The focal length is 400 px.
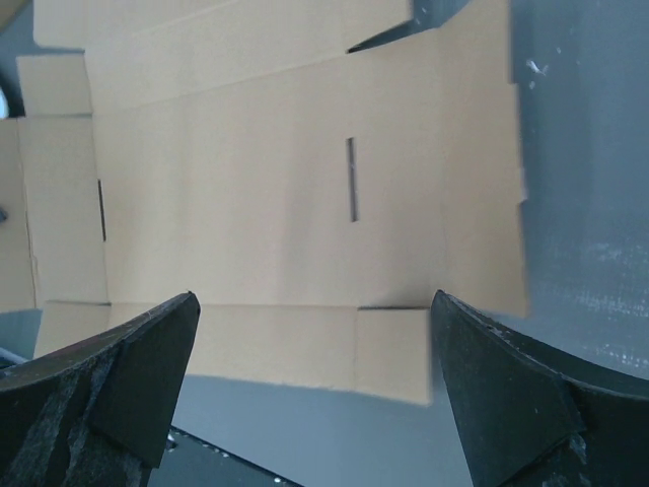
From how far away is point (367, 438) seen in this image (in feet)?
0.920

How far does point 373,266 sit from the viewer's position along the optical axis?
11.01 inches

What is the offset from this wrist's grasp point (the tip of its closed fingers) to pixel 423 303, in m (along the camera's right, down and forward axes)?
(0.069, 0.018, 0.115)

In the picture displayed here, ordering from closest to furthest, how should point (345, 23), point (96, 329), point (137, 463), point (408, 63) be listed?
point (137, 463), point (408, 63), point (345, 23), point (96, 329)

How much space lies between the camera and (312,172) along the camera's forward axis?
0.302 meters

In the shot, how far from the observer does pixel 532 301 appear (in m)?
0.236

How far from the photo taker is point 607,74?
0.723ft

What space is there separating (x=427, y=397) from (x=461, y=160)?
6.12 inches

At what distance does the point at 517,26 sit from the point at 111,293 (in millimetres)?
416

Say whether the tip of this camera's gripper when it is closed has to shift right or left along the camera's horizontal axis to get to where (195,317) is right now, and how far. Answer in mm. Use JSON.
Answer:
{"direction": "left", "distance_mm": 44}

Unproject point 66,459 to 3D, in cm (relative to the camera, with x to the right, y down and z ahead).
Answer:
(-4.7, 3.9, 7.2)

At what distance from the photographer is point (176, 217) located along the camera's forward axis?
36.4cm

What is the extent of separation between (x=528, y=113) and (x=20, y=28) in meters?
0.591

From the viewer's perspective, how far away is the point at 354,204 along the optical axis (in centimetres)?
28.7

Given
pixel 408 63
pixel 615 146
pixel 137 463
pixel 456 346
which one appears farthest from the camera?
pixel 408 63

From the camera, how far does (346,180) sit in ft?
0.950

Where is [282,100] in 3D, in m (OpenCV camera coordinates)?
(-0.033, -0.116, 0.315)

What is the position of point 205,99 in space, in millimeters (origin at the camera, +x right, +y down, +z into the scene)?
(-106, -131, 352)

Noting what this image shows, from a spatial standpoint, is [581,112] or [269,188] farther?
[269,188]

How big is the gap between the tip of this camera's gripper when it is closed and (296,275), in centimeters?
15.9

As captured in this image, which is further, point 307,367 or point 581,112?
point 307,367

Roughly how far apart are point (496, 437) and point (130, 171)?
378 mm

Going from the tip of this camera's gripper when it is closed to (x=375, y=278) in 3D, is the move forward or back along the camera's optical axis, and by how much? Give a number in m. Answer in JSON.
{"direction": "forward", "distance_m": 0.130}

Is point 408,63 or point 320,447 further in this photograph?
point 320,447

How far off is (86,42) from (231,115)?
0.570 feet

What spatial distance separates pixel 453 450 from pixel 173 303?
21.5cm

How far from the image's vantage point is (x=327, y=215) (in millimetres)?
296
